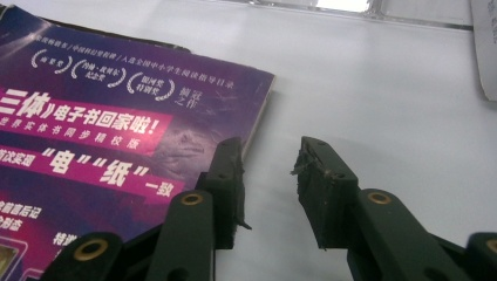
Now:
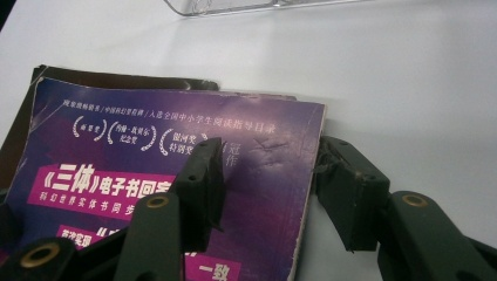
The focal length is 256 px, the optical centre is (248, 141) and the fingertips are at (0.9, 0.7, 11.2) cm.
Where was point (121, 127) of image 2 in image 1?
[88, 65]
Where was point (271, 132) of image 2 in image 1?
[229, 87]
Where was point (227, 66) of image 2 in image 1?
[202, 40]
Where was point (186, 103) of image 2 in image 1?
[160, 55]
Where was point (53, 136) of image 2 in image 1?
[5, 63]
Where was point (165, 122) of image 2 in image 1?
[137, 67]
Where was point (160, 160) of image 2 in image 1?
[125, 97]
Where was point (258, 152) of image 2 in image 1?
[216, 100]
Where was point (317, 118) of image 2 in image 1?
[267, 83]
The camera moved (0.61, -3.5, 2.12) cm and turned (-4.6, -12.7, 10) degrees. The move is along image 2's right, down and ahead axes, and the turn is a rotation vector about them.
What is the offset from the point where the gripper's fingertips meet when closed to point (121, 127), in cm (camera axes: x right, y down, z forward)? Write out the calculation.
In image 1: (88, 65)
Lens distortion: small
Without the rotation = (88, 65) rotated by (4.6, 12.7, -10) degrees = (145, 74)
Disparity in y = 74 − 127 = -53 px
Pixels from centre = 74 − 141 = -67 px
Depth = (focal length × move down − pixels from centre × move ahead) ÷ disparity = (256 × (-3.5) − (-67) × 2.12) ÷ (-53) = (-896 − (-142.04)) ÷ (-53) = -753.96 ÷ (-53) = 14.2 cm
Right of the camera = (x − centre x) × depth ÷ focal length = (121 − 248) × 14.2 ÷ 256 = -7.0 cm
Down from the camera = (y − centre y) × depth ÷ focal length = (127 − 141) × 14.2 ÷ 256 = -0.8 cm
Offset = (right, down, depth) − fingertips = (-7.0, -0.8, 14.2) − (0.9, 0.7, 11.2) = (-7.9, -1.5, 3.0) cm
Between the fingers? no
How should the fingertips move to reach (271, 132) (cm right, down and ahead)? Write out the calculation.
In image 1: (229, 87)
Lens distortion: small
Without the rotation = (229, 87) rotated by (4.6, 12.7, -10) degrees = (275, 64)
Disparity in y = 64 − 132 = -68 px
Pixels from centre = 64 − 141 = -77 px
Depth = (focal length × move down − pixels from centre × move ahead) ÷ disparity = (256 × (-3.5) − (-77) × 2.12) ÷ (-68) = (-896 − (-163.24)) ÷ (-68) = -732.76 ÷ (-68) = 10.8 cm
Right of the camera = (x − centre x) × depth ÷ focal length = (271 − 248) × 10.8 ÷ 256 = 1.0 cm
Down from the camera = (y − centre y) × depth ÷ focal length = (132 − 141) × 10.8 ÷ 256 = -0.4 cm
Offset = (right, down, depth) − fingertips = (1.0, -0.4, 10.8) − (0.9, 0.7, 11.2) = (0.1, -1.1, -0.4) cm
Between the fingers? maybe
